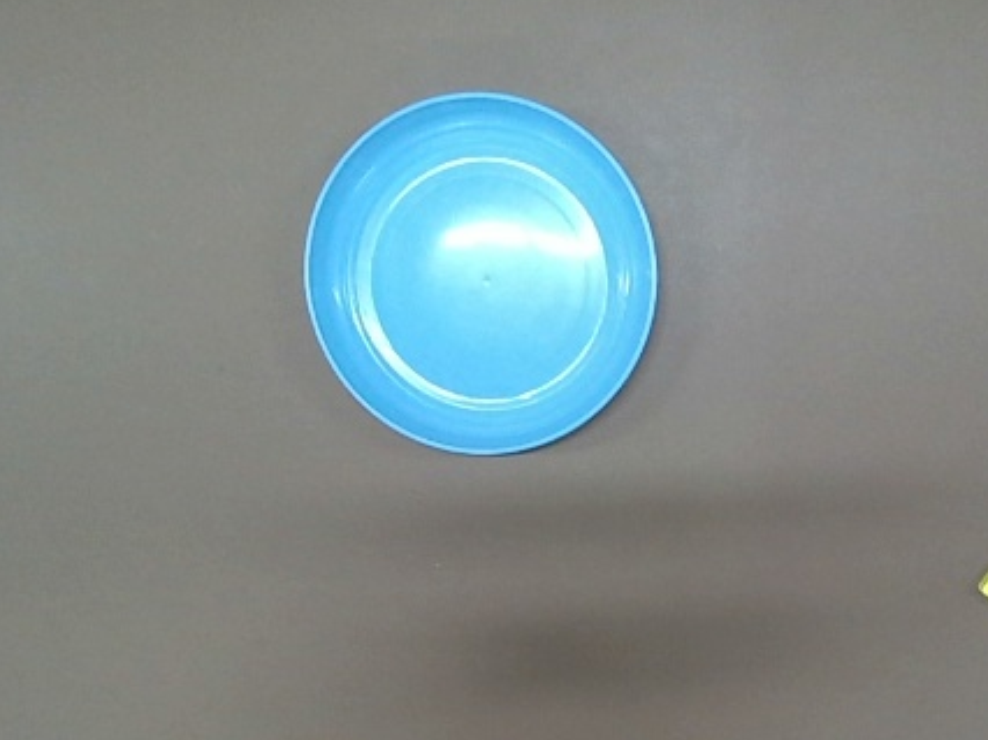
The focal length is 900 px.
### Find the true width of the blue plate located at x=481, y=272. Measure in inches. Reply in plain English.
In reality, the blue plate located at x=481, y=272 is 7.8 in wide.

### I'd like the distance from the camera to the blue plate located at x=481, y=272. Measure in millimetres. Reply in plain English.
The z-distance from the camera to the blue plate located at x=481, y=272 is 520 mm.

